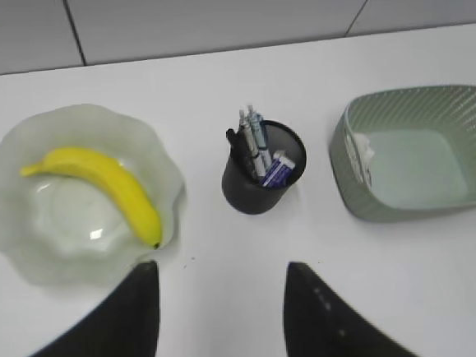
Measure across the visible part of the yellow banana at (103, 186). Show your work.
Actual span ≈ 16.0 cm
Opposite edges: (46, 154), (160, 218)
Span in the image = sqrt((160 - 46)^2 + (218 - 154)^2) = 131 px
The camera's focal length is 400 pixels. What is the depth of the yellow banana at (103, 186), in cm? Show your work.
Depth = focal length * actual span / span in the image = 400 * 16.0 / 131 = 48.9 cm
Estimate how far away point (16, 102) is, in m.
0.535
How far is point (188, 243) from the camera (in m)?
0.493
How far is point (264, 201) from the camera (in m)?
0.463
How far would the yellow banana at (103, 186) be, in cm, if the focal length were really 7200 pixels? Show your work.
Depth = focal length * actual span / span in the image = 7200 * 16.0 / 131 = 879.4 cm
